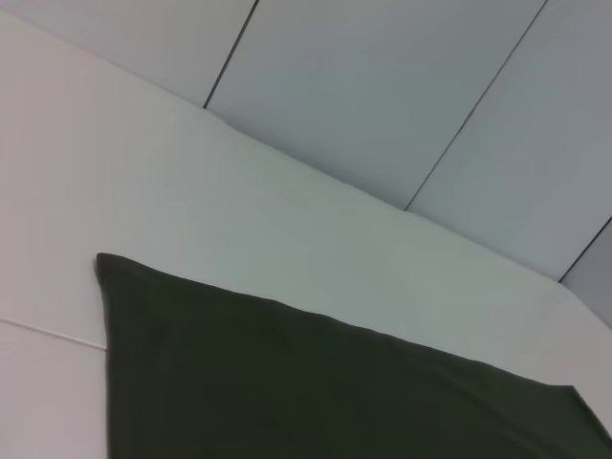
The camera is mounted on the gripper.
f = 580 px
- camera-to-point at (106, 93) minus camera-to-point at (81, 216) (inches)?
- 10.0 inches
- In this photo, does the point at (456, 150) lie less than 19 inches from the point the shot was taken from?
- no
- Depth to the point at (377, 101), please. Answer in inches.
- 34.2 inches
- Depth estimate for the point at (98, 432), please. Answer in inches.
- 10.6 inches
